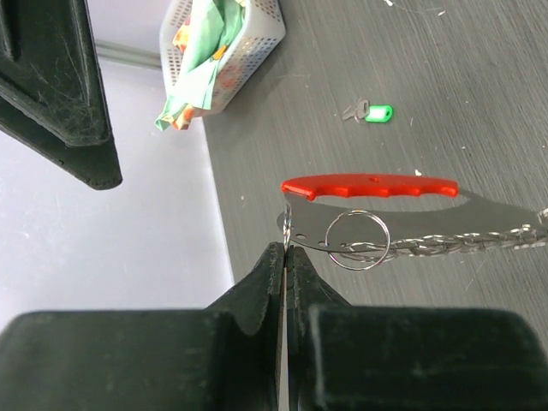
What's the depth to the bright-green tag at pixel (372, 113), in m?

Around 0.495m

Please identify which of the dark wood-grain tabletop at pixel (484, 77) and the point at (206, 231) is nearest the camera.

The dark wood-grain tabletop at pixel (484, 77)

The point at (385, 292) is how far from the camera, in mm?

Around 491mm

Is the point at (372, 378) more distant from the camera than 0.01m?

Yes

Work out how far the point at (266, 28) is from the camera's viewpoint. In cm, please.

Around 61.4cm

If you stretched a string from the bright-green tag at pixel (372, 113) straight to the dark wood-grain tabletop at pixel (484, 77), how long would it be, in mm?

Around 146mm

